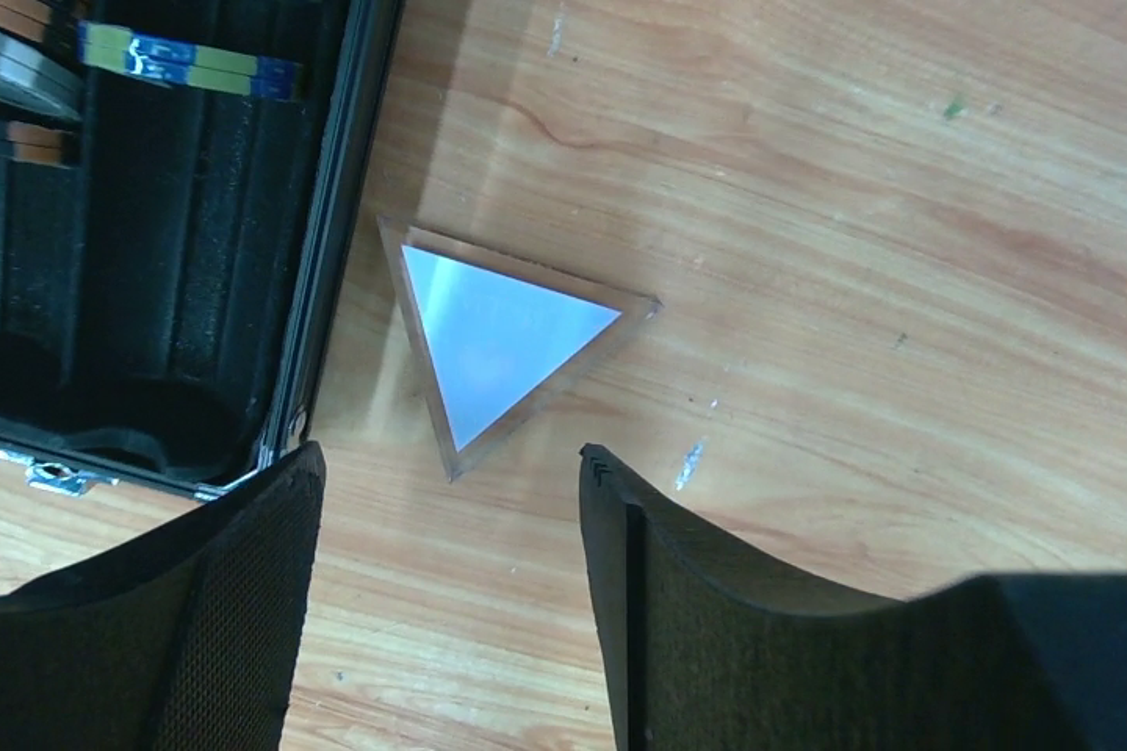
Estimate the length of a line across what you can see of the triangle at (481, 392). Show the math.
Real span ≈ 6.2 cm
Edge pixels: (456, 477), (521, 260)
Apparent span = √((521 - 456)² + (477 - 260)²) = 227 px
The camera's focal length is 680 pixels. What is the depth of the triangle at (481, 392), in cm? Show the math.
Distance from the camera = focal length · real span / apparent span = 680 · 6.2 / 227 = 18.6 cm
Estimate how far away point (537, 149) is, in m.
0.158
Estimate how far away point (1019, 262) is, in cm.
16.1
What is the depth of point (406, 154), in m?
0.160
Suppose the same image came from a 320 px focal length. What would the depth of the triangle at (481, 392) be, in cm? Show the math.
Distance from the camera = focal length · real span / apparent span = 320 · 6.2 / 227 = 8.7 cm
